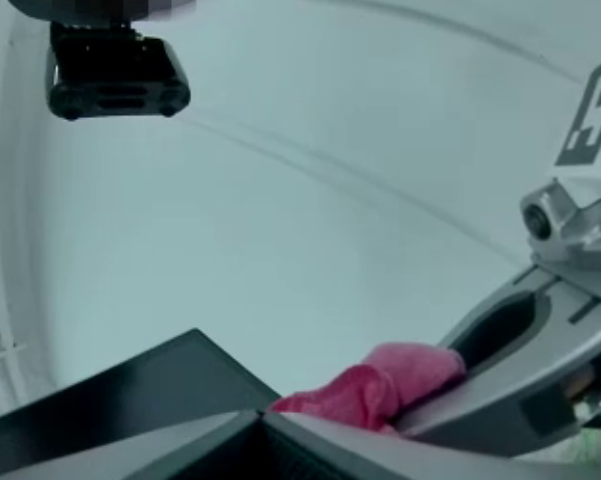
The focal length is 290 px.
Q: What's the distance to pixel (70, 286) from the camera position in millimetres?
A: Estimated at 1159 mm.
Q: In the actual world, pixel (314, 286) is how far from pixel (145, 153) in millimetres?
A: Roughly 613 mm in a straight line.
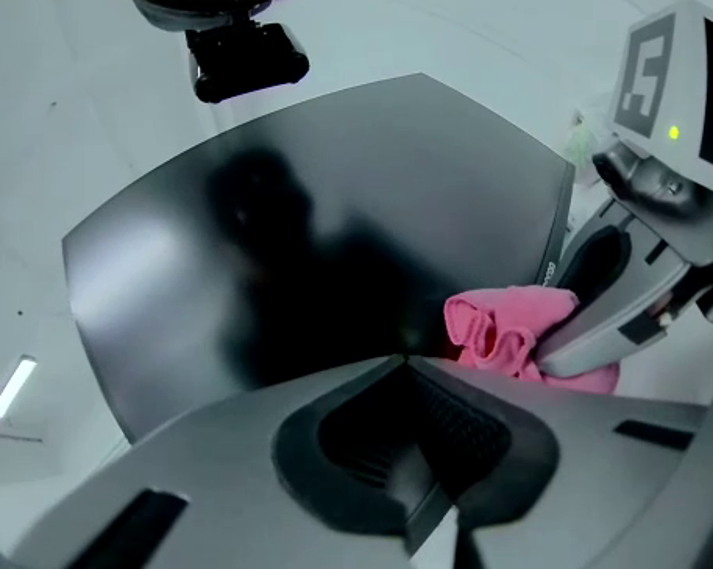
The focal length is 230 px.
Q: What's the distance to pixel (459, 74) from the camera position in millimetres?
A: Estimated at 560 mm.
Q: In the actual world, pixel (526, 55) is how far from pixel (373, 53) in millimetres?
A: Roughly 621 mm in a straight line.
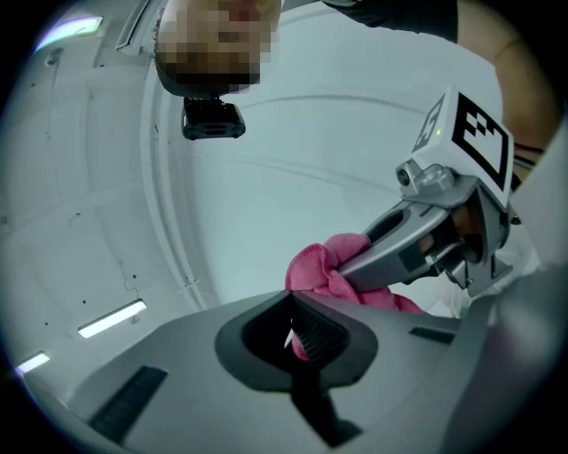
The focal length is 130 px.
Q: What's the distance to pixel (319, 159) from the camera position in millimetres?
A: Estimated at 489 mm.
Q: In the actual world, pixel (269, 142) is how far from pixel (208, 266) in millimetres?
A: Roughly 1925 mm in a straight line.
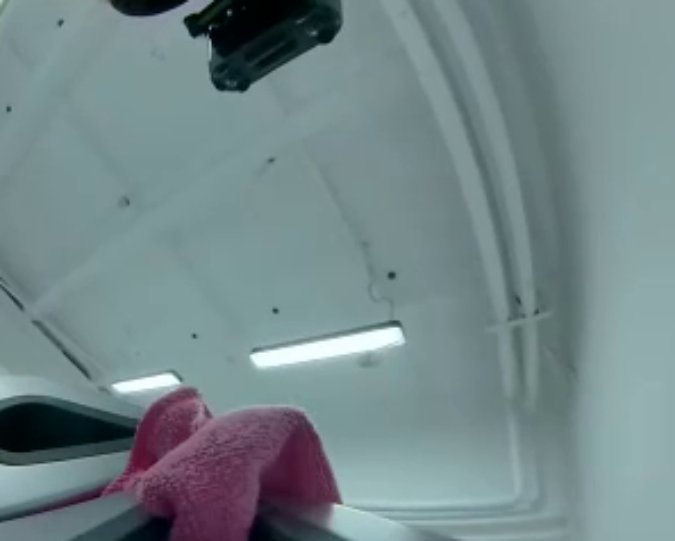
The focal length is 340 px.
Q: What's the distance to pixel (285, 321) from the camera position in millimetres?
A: Estimated at 2967 mm.
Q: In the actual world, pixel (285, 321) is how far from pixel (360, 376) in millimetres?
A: Roughly 846 mm in a straight line.
